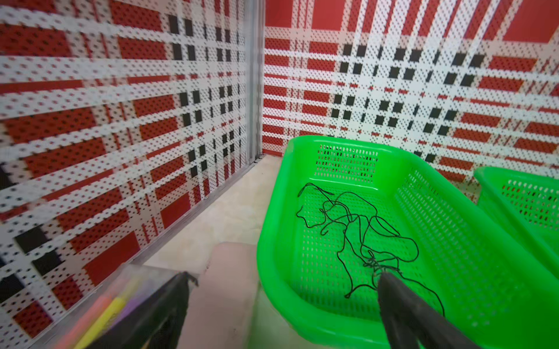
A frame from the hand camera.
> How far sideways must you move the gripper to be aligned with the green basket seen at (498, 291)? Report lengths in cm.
21.8 right
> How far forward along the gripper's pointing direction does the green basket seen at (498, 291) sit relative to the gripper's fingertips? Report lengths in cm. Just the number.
6.3
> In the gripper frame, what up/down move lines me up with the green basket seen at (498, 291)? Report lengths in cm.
10.2 down
